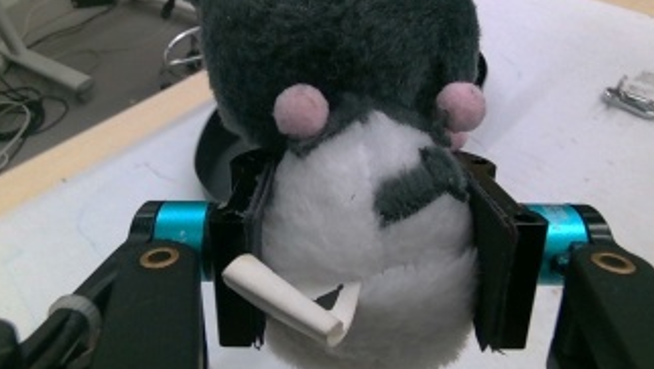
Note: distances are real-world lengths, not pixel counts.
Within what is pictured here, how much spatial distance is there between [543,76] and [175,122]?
36.3 cm

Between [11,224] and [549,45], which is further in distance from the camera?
[549,45]

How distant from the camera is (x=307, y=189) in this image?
76mm

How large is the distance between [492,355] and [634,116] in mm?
277

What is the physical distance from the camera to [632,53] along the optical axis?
0.463 m

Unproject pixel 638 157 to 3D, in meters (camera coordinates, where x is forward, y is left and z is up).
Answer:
(0.366, -0.256, 0.023)

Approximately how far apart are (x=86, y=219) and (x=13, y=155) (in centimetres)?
124.6

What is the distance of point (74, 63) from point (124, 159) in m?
1.541

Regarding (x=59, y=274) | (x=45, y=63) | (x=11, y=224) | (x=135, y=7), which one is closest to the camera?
(x=59, y=274)

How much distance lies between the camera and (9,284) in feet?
0.974

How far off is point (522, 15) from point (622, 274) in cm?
53.4

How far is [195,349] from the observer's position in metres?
0.053

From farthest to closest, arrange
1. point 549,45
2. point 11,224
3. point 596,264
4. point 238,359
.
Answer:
point 549,45 → point 11,224 → point 238,359 → point 596,264

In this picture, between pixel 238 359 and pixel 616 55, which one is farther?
pixel 616 55

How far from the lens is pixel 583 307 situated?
0.217 ft

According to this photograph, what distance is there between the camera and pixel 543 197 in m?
0.339

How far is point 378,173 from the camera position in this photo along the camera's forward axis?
74 millimetres

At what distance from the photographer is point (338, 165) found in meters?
0.075

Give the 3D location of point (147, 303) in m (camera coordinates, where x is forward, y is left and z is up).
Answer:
(0.060, 0.024, -0.016)

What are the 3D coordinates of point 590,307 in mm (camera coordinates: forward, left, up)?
(64, -37, -17)

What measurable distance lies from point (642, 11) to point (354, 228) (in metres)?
0.653

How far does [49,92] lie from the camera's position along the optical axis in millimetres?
1504

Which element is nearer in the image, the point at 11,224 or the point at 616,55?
the point at 11,224
